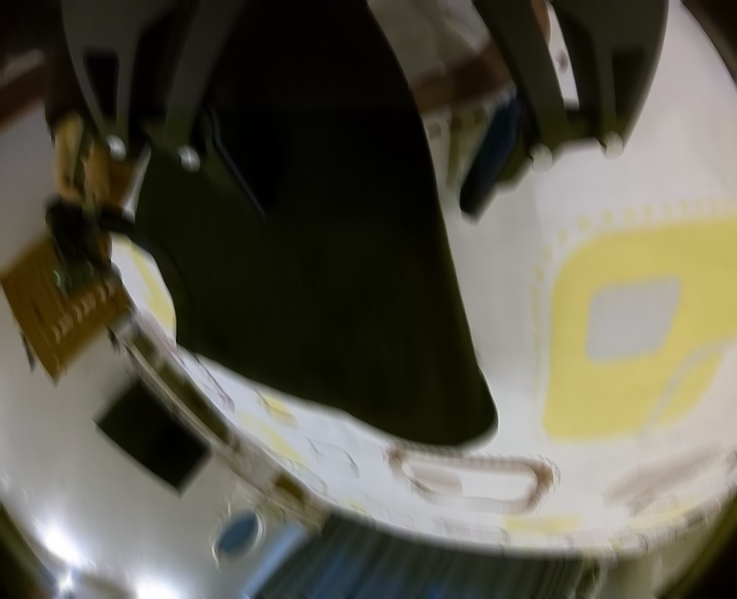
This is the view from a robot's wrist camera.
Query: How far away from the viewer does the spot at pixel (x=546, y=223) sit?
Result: Around 0.115m.
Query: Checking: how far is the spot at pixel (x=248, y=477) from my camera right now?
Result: Around 1.870m.
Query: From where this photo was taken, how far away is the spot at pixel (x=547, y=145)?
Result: Around 0.060m.
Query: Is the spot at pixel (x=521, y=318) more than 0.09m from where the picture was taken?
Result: Yes.
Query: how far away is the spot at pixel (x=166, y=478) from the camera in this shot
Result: Around 1.279m.
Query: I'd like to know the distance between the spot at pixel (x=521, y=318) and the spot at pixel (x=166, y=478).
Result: Around 2.292m.
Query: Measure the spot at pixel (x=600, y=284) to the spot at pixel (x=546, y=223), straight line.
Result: Around 0.049m.
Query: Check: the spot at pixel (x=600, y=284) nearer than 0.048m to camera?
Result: No.
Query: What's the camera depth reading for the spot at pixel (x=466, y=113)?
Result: Around 0.101m.
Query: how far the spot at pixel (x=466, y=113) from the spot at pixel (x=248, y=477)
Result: Around 2.642m.
